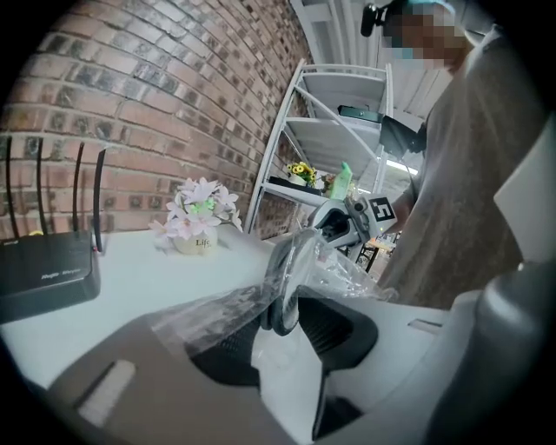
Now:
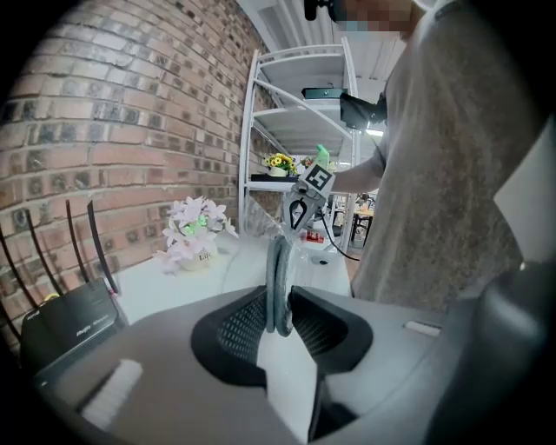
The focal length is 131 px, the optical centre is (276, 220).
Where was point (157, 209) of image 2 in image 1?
[168, 183]
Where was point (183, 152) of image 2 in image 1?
[210, 135]
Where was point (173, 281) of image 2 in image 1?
[162, 258]
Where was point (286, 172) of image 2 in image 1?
[305, 182]
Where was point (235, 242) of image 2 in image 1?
[238, 238]
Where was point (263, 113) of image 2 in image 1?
[296, 120]
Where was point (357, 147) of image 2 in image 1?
[382, 174]
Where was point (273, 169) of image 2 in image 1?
[293, 176]
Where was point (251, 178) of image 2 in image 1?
[269, 180]
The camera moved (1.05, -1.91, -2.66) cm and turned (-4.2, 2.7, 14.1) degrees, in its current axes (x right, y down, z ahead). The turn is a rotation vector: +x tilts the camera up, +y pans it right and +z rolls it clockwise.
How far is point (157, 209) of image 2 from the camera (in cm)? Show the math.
In image 1: (168, 183)
Lens distortion: too large to triangulate
Estimated depth ≈ 35.1 cm
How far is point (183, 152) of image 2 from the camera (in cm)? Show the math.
In image 1: (210, 135)
Lens distortion: too large to triangulate
Estimated depth ≈ 40.2 cm
